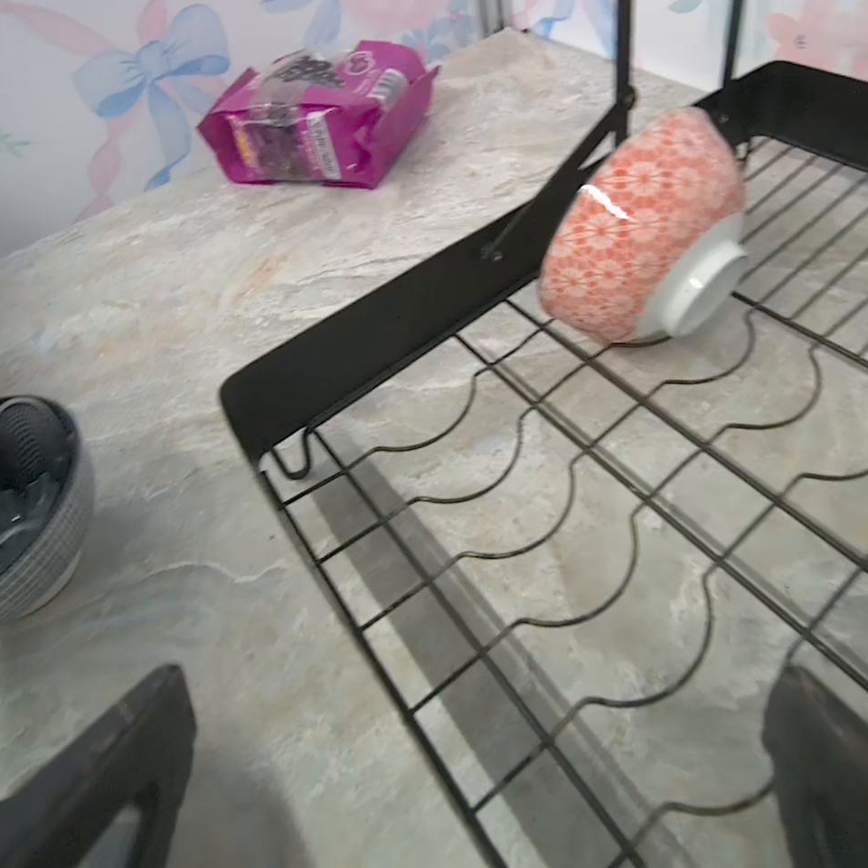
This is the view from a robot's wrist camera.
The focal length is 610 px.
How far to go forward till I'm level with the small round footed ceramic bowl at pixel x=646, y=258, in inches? approx. 7.7 in
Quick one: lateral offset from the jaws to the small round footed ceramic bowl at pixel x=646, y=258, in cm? right by 6.9 cm
